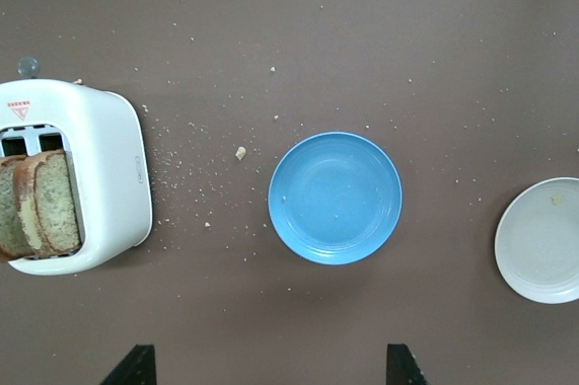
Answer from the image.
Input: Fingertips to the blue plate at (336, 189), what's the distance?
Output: Around 44.5 centimeters
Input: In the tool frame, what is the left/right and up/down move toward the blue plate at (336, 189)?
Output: Right: 6.8 centimeters, then up: 4.7 centimeters
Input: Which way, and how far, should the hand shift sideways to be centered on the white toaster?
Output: Left: 28.3 centimeters
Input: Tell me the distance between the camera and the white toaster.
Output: Around 42.5 centimeters
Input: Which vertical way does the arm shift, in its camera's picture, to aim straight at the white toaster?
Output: Up
